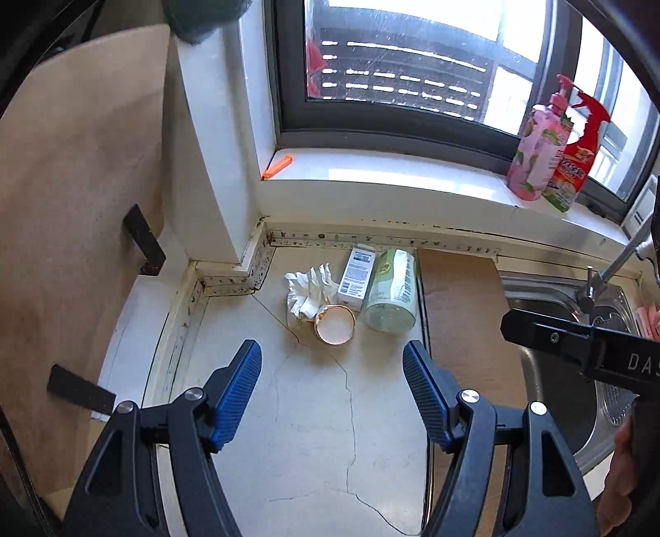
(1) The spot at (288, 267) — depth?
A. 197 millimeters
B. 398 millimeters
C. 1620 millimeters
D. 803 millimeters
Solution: B
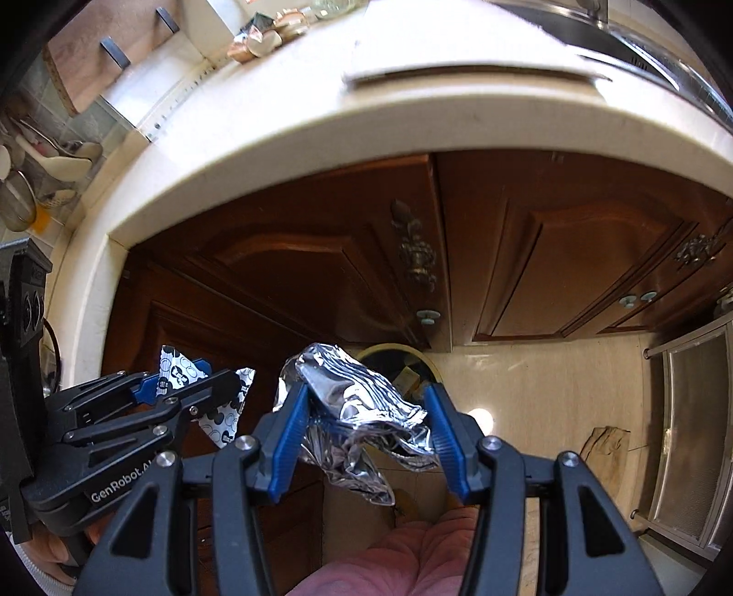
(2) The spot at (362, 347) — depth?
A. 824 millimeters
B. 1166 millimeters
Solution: A
